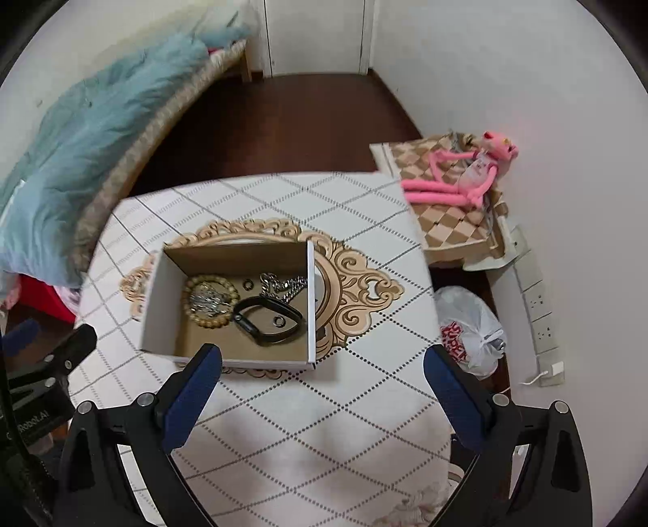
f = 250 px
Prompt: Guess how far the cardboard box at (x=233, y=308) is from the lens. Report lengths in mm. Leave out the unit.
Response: 260

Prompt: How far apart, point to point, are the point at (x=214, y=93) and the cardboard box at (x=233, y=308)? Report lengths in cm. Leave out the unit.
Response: 220.0

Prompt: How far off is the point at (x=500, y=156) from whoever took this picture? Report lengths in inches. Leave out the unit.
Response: 19.8

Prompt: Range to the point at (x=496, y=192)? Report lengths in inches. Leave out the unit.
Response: 22.8

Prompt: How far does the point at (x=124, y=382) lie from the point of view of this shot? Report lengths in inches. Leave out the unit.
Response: 9.2

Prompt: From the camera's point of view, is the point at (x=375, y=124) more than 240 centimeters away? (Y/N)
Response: N

